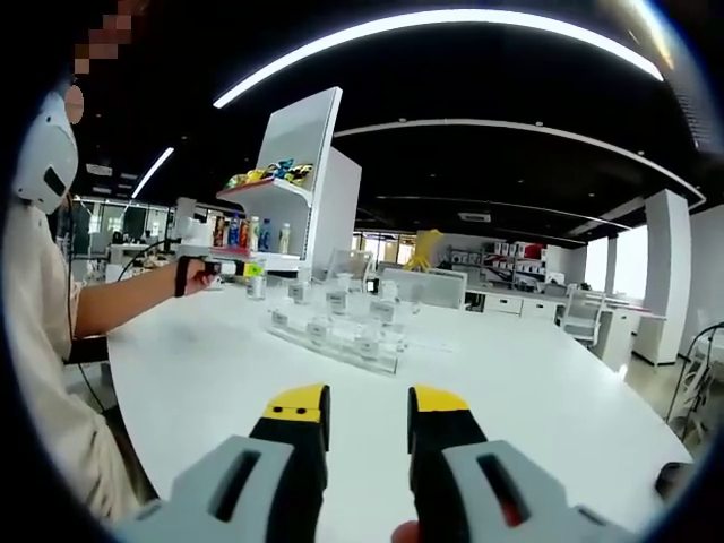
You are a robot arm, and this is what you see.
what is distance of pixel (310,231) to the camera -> 1.31 m
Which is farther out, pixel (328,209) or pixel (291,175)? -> pixel (328,209)
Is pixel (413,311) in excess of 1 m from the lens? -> no
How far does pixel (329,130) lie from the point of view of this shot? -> 1.30 m
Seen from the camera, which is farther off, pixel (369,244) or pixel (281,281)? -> pixel (369,244)
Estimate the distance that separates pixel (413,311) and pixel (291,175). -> 1.10 m
